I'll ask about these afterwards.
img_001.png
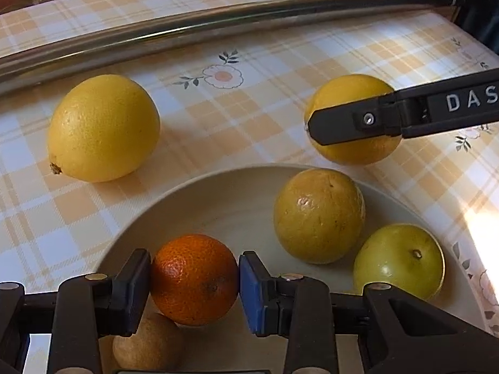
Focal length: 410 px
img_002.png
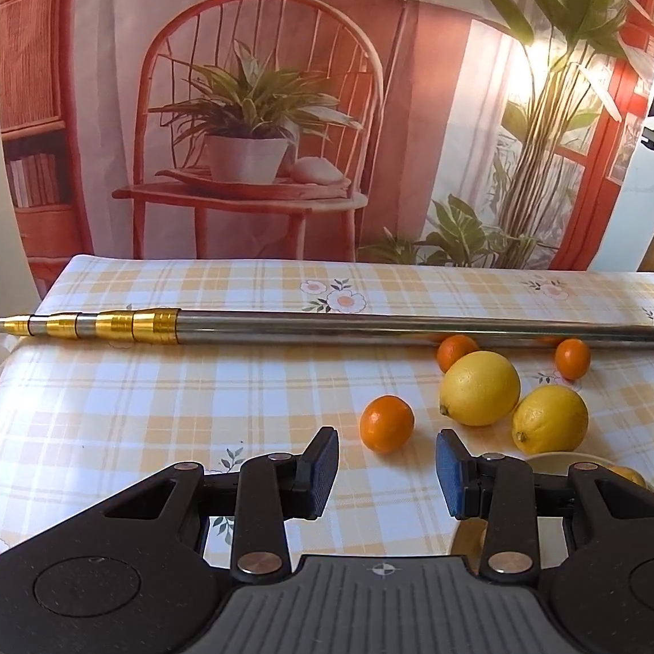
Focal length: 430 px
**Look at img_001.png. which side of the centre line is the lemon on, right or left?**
left

